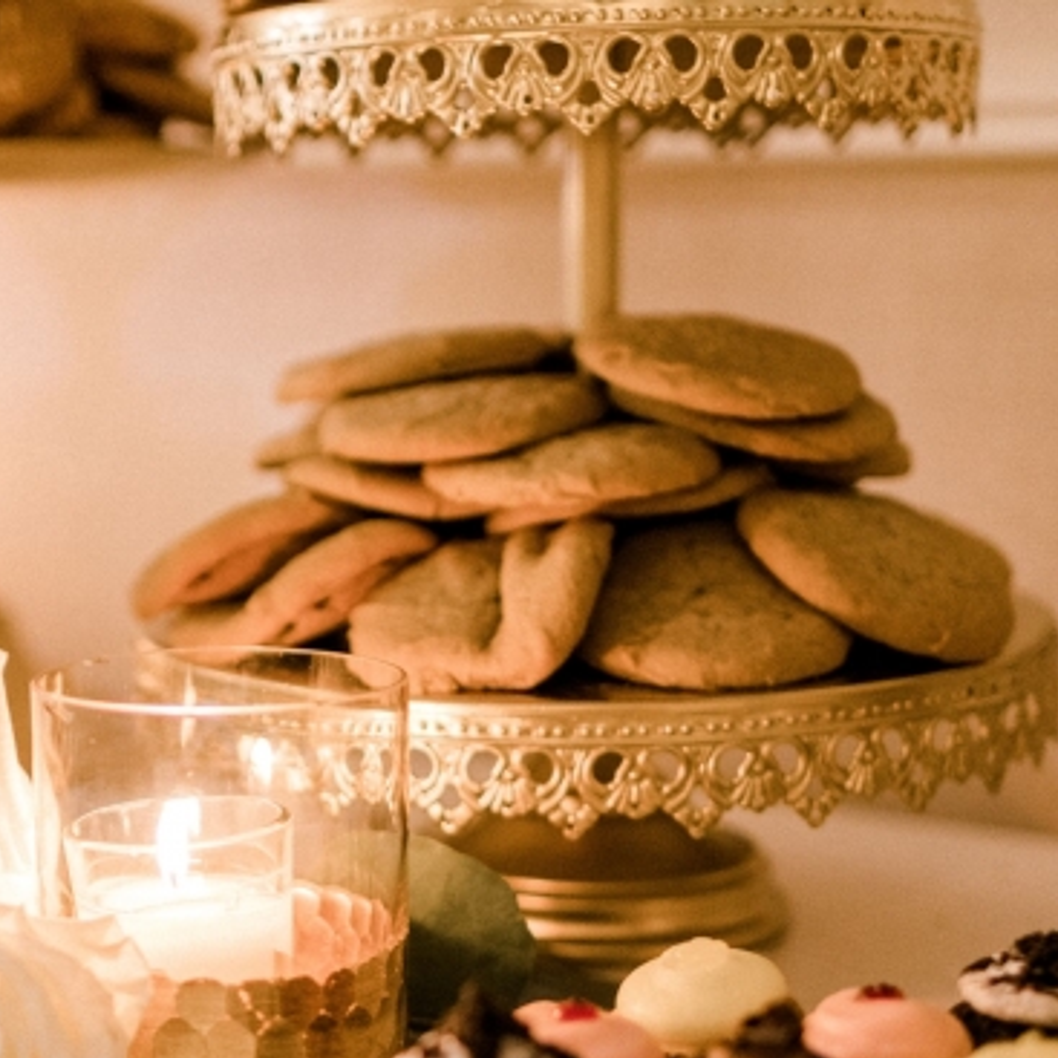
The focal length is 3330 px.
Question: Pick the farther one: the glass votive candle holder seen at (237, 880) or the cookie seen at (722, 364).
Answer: The cookie

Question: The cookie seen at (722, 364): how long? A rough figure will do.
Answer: ~71 mm

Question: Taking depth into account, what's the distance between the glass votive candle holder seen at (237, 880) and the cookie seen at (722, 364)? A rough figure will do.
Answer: ~204 mm

